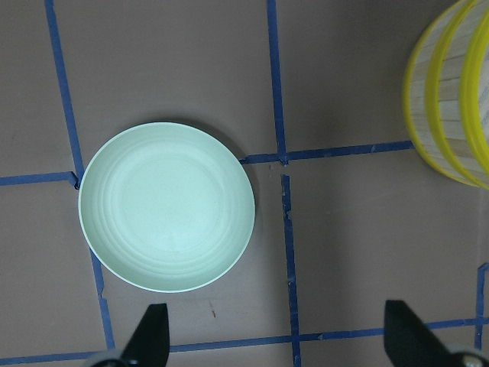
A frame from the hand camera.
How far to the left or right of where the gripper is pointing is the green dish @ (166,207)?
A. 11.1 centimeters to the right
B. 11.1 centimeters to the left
B
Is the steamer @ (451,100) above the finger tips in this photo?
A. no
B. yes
B
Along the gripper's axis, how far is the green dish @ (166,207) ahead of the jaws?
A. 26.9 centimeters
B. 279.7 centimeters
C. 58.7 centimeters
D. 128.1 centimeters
A
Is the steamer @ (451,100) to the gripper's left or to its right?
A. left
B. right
B
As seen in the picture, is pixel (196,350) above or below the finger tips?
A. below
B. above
A
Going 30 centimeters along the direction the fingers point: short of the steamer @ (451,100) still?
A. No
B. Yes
A
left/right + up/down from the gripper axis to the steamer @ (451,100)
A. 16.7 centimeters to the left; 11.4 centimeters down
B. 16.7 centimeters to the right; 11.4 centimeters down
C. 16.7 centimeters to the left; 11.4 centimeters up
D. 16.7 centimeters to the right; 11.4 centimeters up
D
